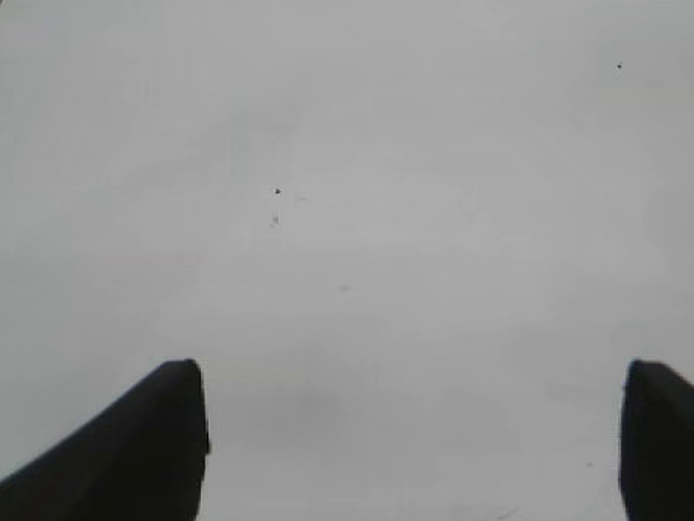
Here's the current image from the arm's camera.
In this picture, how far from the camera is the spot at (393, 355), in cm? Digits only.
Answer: 36.6
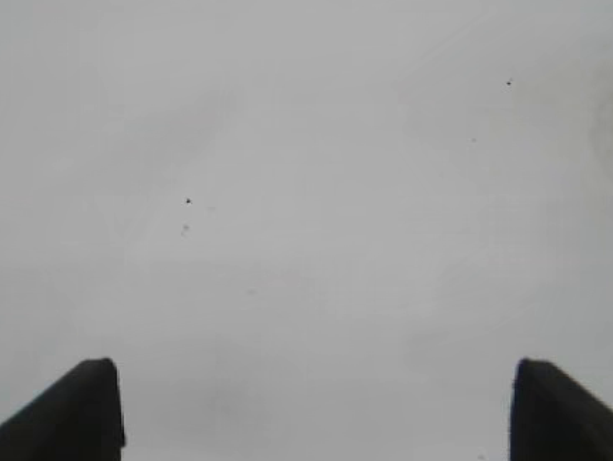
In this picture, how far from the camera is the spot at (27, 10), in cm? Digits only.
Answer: 52.5
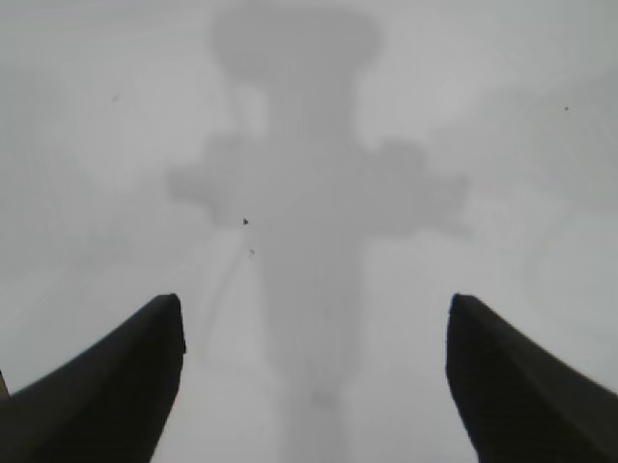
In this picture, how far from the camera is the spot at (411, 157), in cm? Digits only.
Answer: 27.3
